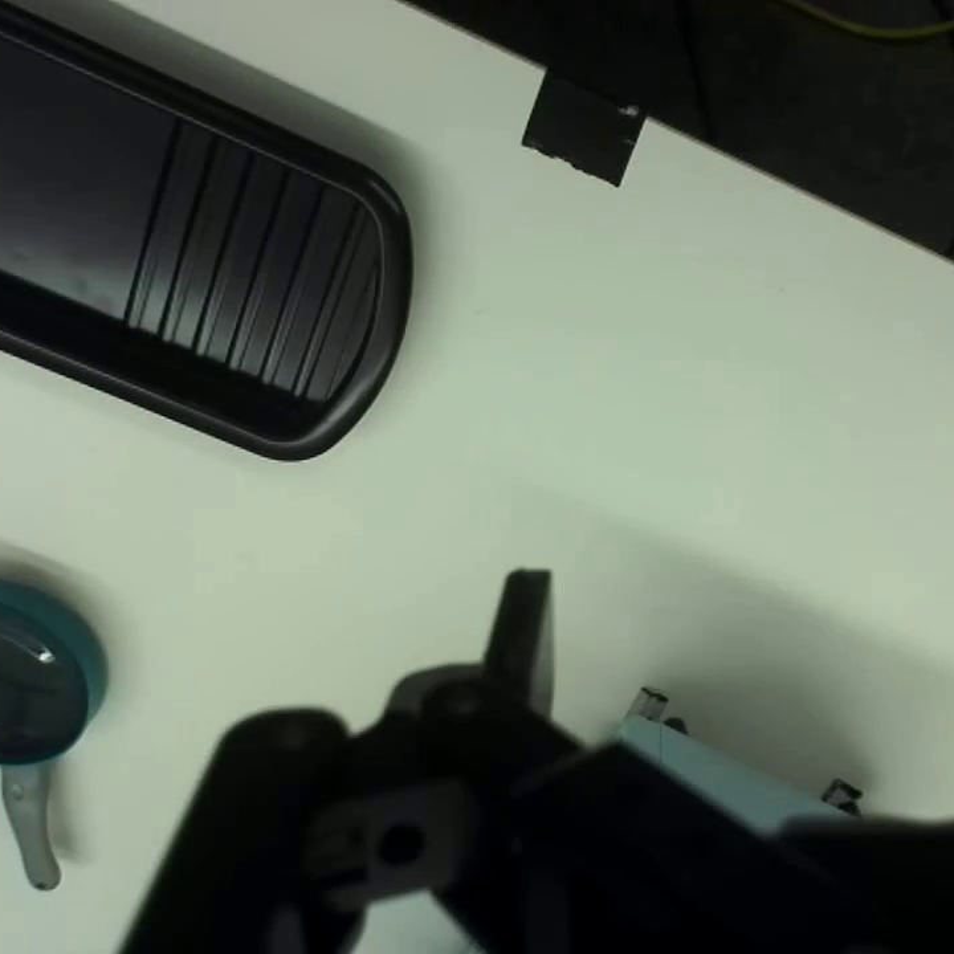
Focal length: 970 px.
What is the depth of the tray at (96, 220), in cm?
46.9
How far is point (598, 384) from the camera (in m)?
0.495
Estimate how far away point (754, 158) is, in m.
1.204
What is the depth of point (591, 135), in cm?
44.9
